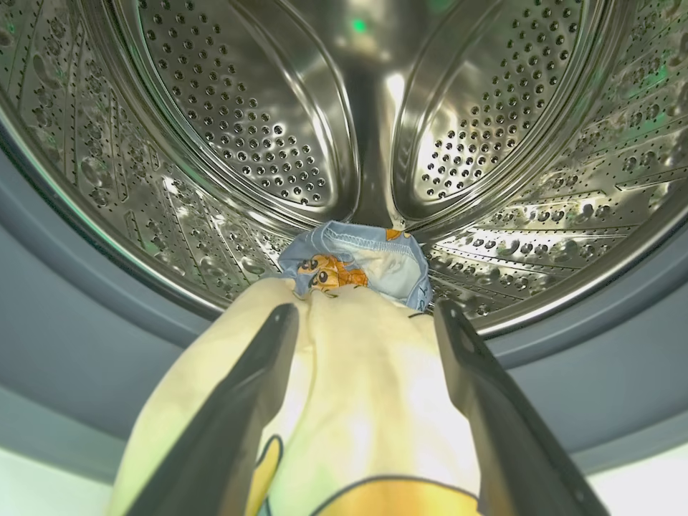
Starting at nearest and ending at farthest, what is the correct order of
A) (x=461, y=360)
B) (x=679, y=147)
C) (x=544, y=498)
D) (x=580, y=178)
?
(x=544, y=498)
(x=461, y=360)
(x=679, y=147)
(x=580, y=178)

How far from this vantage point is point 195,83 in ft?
1.23

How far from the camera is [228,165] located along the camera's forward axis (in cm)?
42.1

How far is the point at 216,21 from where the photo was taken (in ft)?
1.11

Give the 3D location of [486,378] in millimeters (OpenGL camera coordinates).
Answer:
(31, -26, -75)

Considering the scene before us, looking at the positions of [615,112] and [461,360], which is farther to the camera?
[615,112]

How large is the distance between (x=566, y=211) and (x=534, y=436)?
13.01 inches

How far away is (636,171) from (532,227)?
0.340 ft

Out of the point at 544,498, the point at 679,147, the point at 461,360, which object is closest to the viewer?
the point at 544,498

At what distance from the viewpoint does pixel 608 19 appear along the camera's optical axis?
0.946 ft

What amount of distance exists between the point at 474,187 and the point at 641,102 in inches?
7.31

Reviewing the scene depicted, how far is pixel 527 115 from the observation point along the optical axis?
1.221 ft

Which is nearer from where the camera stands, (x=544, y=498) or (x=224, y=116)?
(x=544, y=498)

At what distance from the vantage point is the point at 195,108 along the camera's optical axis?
38.6 cm

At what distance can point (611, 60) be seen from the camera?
0.977 feet

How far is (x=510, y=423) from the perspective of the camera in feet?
0.21

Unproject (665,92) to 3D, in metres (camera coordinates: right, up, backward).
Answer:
(0.261, 0.136, -0.256)

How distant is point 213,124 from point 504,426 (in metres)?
0.41

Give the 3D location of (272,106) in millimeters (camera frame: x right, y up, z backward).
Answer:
(-78, 166, -393)

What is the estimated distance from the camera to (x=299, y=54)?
0.36 metres

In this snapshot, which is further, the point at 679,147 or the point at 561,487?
the point at 679,147

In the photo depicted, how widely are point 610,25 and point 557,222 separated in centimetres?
18.5

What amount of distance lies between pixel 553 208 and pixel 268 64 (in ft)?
1.08
